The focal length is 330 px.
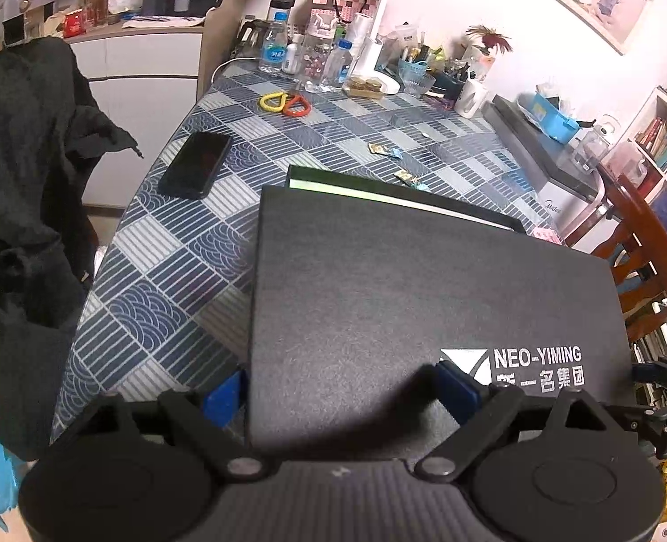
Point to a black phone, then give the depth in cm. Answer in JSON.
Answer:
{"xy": [197, 165], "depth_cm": 44.6}

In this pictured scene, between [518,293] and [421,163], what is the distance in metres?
0.522

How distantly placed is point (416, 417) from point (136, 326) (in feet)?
0.964

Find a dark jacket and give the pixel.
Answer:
[32, 192]

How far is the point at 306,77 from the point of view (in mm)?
725

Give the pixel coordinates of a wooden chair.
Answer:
(642, 254)

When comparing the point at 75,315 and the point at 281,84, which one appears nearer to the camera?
the point at 75,315

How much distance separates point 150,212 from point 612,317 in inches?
20.60

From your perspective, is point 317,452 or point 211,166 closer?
point 317,452

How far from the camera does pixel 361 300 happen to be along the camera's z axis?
147mm

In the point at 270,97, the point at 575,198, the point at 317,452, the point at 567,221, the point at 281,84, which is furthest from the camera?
the point at 567,221

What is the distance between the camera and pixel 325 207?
0.531 ft

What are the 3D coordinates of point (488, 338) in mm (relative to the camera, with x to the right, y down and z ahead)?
(82, 35, 159)

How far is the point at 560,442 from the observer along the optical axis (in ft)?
0.185

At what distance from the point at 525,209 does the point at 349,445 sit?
2.429ft

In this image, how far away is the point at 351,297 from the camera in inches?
5.73

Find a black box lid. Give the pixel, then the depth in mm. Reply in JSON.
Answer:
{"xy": [429, 299], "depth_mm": 157}

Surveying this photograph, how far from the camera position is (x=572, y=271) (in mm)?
203

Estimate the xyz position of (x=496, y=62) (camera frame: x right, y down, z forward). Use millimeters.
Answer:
(644, -850, 1020)

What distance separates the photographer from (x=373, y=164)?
0.585m

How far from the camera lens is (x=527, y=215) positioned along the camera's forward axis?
657mm
